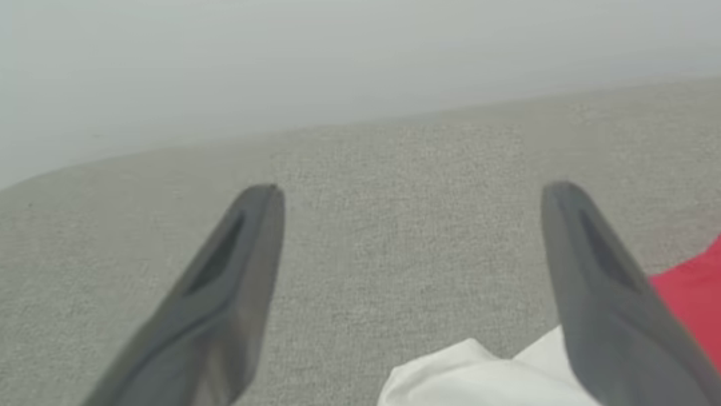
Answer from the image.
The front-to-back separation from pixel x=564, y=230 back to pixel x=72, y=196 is 37.5cm.
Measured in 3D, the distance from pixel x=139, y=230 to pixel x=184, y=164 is 7.5cm.
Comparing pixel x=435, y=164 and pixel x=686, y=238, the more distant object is pixel x=435, y=164.
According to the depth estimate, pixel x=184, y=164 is 47.0cm from the camera.
